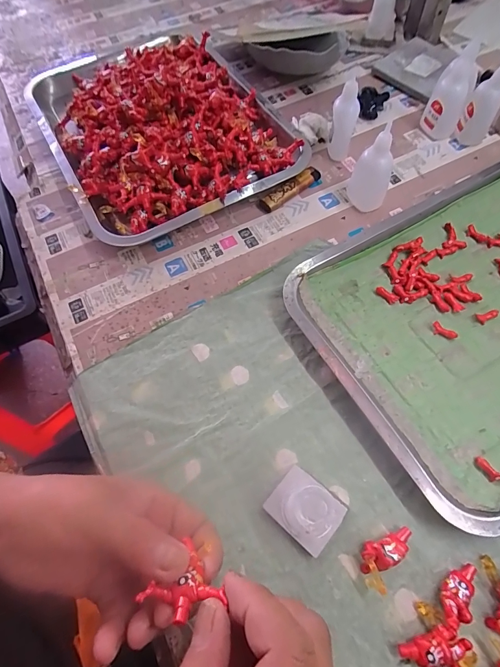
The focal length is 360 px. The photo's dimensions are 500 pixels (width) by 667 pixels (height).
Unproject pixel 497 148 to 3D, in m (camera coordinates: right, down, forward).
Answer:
(0.298, -0.223, 0.439)

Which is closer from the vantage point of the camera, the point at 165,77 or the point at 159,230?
the point at 159,230

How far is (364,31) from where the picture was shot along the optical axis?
0.519m

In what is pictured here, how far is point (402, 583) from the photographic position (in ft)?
0.835

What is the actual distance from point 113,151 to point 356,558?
45.7cm

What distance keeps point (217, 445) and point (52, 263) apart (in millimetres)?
264

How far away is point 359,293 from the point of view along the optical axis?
0.356 meters

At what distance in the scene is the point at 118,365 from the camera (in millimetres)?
333

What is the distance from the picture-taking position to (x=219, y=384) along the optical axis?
0.322 metres

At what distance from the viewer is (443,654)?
22.6cm

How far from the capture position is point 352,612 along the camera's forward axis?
247 mm

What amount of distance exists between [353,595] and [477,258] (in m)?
0.325

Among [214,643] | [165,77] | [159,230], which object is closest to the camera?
[214,643]

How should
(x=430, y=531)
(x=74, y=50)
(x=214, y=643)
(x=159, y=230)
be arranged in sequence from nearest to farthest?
(x=214, y=643), (x=430, y=531), (x=159, y=230), (x=74, y=50)

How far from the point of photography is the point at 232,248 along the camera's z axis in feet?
1.287

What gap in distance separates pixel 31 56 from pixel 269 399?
673mm

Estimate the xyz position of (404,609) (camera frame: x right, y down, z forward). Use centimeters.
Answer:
(10.5, 18.8, 24.8)

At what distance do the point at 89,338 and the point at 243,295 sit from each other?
0.502 ft

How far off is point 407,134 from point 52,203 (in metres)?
0.440

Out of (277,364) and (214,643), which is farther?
(277,364)

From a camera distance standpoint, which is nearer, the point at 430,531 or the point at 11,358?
the point at 430,531

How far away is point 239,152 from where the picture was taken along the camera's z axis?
0.421m

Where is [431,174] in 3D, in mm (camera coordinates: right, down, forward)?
(211, -186, 425)
